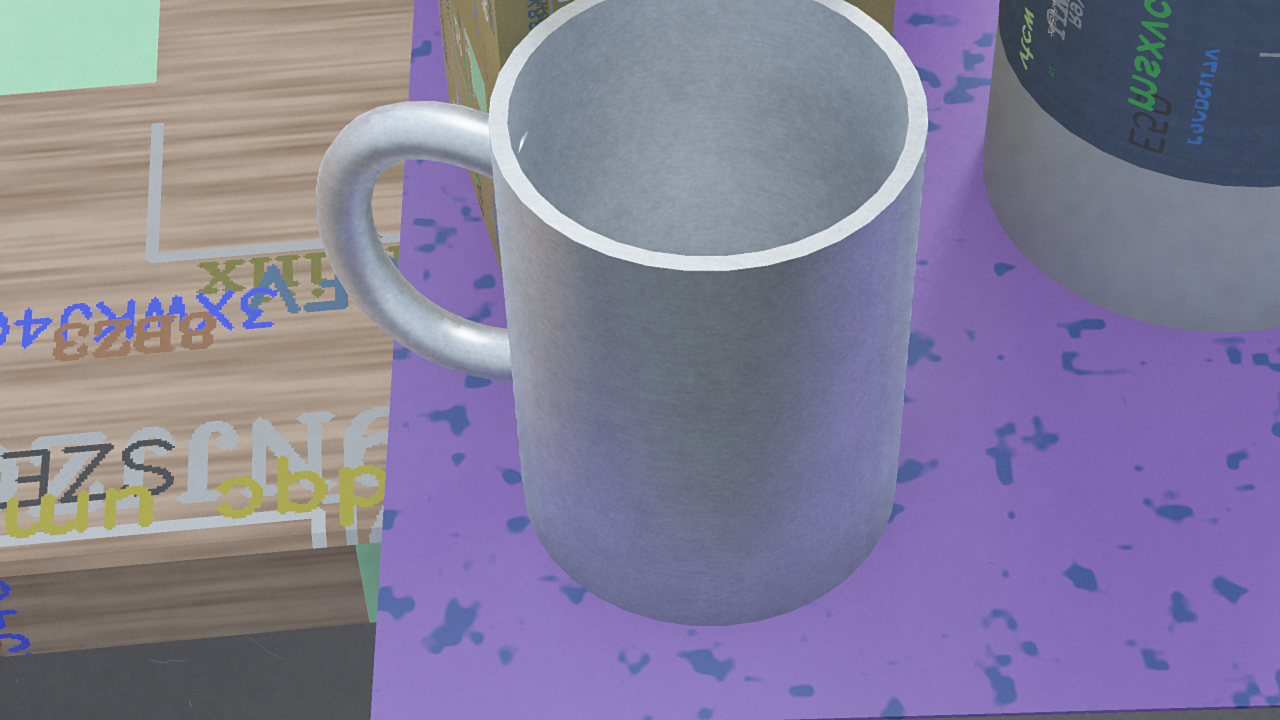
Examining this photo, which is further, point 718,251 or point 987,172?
point 987,172

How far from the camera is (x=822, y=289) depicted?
0.38m

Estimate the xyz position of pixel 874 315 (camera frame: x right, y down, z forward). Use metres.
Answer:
(0.038, -0.007, 0.396)

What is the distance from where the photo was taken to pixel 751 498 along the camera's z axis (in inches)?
16.26

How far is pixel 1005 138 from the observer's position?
0.49 m

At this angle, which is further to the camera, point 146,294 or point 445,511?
point 146,294

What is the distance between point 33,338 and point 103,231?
0.101ft

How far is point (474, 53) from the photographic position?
1.512ft

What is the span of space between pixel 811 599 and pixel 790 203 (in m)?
0.07

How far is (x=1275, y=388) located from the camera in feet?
1.55

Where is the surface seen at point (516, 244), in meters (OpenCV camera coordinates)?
(-0.020, -0.018, 0.393)

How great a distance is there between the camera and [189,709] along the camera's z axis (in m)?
1.25

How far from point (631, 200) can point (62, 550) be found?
0.12m

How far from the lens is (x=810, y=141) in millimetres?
434

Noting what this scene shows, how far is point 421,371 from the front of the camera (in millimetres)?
481

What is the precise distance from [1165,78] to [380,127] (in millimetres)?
140

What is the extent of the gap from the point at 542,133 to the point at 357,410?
3.31 inches

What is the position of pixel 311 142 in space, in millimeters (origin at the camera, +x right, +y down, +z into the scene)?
(-70, -46, 526)

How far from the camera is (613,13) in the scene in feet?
1.36

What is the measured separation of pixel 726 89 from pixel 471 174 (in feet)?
0.31
